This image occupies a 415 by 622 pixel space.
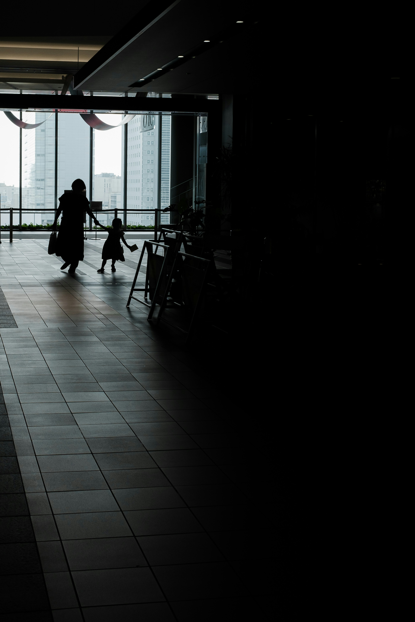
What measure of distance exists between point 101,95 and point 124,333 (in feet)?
28.2

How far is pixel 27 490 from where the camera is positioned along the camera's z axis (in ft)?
10.8

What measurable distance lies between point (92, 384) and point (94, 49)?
13248 mm

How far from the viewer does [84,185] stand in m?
11.8

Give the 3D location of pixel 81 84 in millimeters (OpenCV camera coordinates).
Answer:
(-2074, -3743, 11648)

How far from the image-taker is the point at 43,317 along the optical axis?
7.95m

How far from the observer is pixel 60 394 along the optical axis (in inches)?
193

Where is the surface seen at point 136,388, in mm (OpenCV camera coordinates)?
(-517, 560, 5121)

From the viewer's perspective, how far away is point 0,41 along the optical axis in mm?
15922

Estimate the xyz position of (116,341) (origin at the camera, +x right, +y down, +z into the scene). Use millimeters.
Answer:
(-873, 290, 6762)

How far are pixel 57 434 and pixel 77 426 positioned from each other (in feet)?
0.60

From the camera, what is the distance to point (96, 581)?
2506 millimetres

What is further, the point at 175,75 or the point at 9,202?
the point at 9,202

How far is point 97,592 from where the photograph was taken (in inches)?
96.0

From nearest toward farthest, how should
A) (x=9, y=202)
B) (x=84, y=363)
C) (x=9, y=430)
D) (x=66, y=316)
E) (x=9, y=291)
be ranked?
(x=9, y=430) → (x=84, y=363) → (x=66, y=316) → (x=9, y=291) → (x=9, y=202)

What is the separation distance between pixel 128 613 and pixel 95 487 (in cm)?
107

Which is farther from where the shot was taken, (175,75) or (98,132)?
(98,132)

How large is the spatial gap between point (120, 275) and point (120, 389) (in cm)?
743

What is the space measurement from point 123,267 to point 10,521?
10983mm

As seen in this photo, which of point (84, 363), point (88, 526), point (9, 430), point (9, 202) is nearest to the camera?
point (88, 526)

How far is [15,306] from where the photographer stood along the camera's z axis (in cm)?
869

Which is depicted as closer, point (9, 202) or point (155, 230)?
point (155, 230)

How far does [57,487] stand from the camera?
10.9 ft
